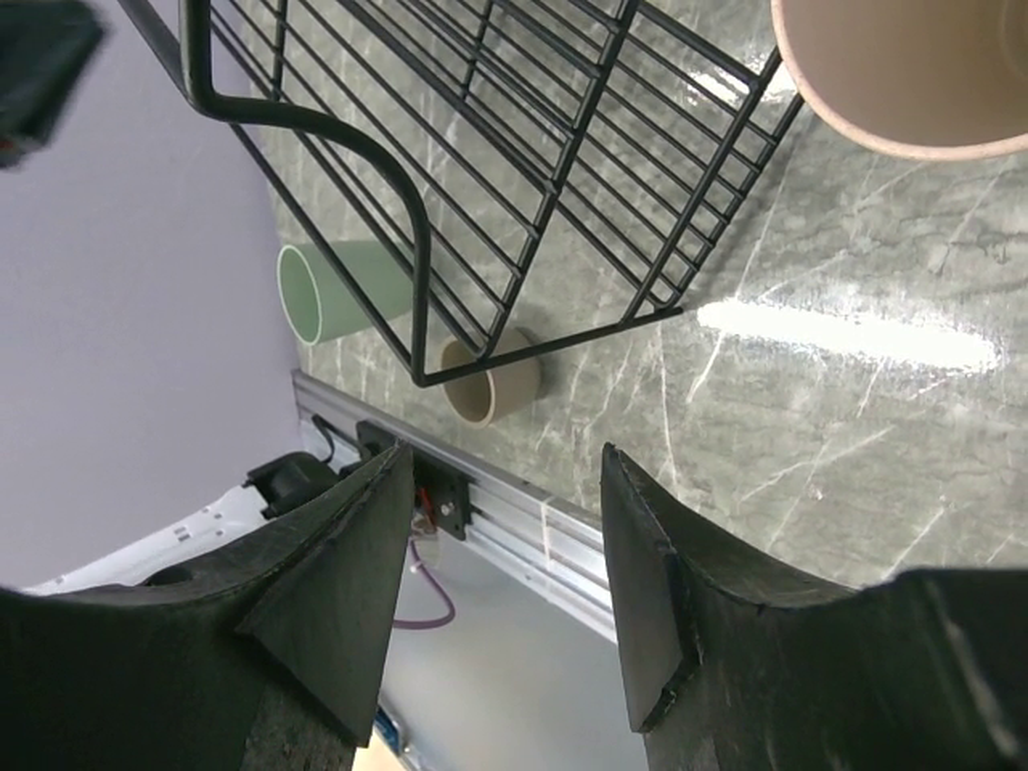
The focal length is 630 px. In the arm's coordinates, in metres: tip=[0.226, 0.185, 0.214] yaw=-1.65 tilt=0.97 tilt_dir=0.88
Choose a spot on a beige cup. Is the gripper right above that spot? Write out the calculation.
Beige cup: at (919, 79)
Where the gripper would land: (881, 310)
Gap right in the image ~ 0.027 m
Gap up in the image ~ 0.085 m
Image right, in the arm's axes = (cos(yaw), sin(yaw)) = (cos(-1.65), sin(-1.65)) = (-0.079, -0.997)
Image up, in the arm's axes = (-sin(yaw), cos(yaw)) = (0.997, -0.079)
Move = gap right * image right + gap up * image up = 0.027 * (-0.079, -0.997) + 0.085 * (0.997, -0.079) = (0.083, -0.034) m
New position = tip + move = (0.226, 0.185) + (0.083, -0.034) = (0.309, 0.151) m
Length of the move = sqrt(0.083**2 + (-0.034)**2) = 0.090 m
Lined up (within 0.02 m)? 0.090 >= 0.02, so no
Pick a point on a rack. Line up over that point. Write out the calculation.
Rack: at (651, 129)
Where the gripper would land: (881, 310)
Gap right in the image ~ -0.129 m
Gap up in the image ~ 0.072 m
Image right, in the arm's axes = (cos(yaw), sin(yaw)) = (cos(-1.65), sin(-1.65)) = (-0.079, -0.997)
Image up, in the arm's axes = (-sin(yaw), cos(yaw)) = (0.997, -0.079)
Move = gap right * image right + gap up * image up = -0.129 * (-0.079, -0.997) + 0.072 * (0.997, -0.079) = (0.082, 0.123) m
New position = tip + move = (0.226, 0.185) + (0.082, 0.123) = (0.308, 0.308) m
Length of the move = sqrt(0.082**2 + 0.123**2) = 0.148 m
Lined up to begin with (within 0.02 m)? 0.148 >= 0.02, so no
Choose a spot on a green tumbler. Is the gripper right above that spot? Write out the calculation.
Green tumbler: at (323, 312)
Where the gripper would land: (881, 310)
Gap right in the image ~ -0.333 m
Gap up in the image ~ -0.052 m
Image right, in the arm's axes = (cos(yaw), sin(yaw)) = (cos(-1.65), sin(-1.65)) = (-0.079, -0.997)
Image up, in the arm's axes = (-sin(yaw), cos(yaw)) = (0.997, -0.079)
Move = gap right * image right + gap up * image up = -0.333 * (-0.079, -0.997) + (-0.052) * (0.997, -0.079) = (-0.026, 0.336) m
New position = tip + move = (0.226, 0.185) + (-0.026, 0.336) = (0.200, 0.521) m
Length of the move = sqrt((-0.026)**2 + 0.336**2) = 0.337 m
Lined up (within 0.02 m)? 0.337 >= 0.02, so no
